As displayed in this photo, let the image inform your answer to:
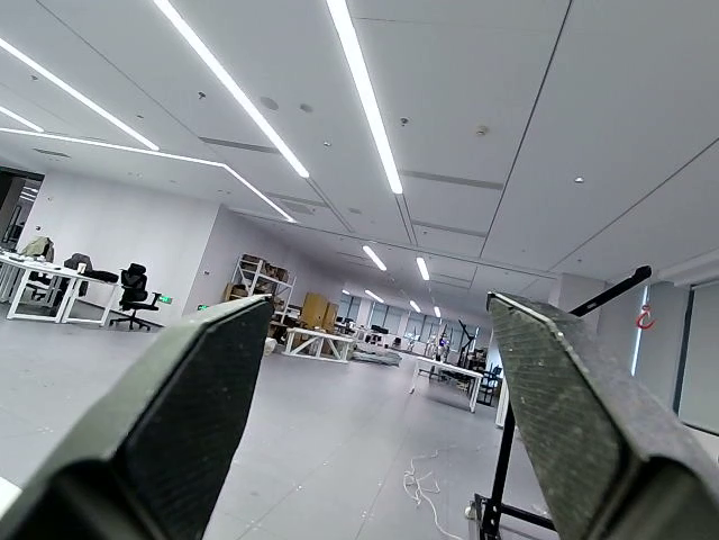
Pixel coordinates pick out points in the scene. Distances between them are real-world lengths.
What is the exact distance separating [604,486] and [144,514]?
7.5 centimetres

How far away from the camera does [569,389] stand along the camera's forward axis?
6.3 centimetres

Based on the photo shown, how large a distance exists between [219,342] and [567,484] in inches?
2.91

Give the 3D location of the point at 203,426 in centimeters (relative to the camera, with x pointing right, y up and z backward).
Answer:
(-3.3, -2.7, -6.6)

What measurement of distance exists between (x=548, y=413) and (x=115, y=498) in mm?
77

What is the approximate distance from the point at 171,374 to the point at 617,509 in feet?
0.254

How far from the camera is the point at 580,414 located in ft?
0.200

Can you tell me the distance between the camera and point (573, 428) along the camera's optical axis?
0.063 meters

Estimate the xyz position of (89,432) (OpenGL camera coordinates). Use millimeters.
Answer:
(-43, -22, -51)

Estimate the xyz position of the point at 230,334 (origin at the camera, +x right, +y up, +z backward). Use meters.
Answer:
(-0.031, -0.011, -0.075)

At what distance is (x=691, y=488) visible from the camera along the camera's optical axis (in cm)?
4.6

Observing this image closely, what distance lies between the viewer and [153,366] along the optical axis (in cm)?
6.0

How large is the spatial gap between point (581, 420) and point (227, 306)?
0.249ft

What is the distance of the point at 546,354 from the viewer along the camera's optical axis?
69 millimetres

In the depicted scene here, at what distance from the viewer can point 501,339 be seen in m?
0.093

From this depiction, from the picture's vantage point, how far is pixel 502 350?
0.094 metres

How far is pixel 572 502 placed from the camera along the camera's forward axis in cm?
6.4
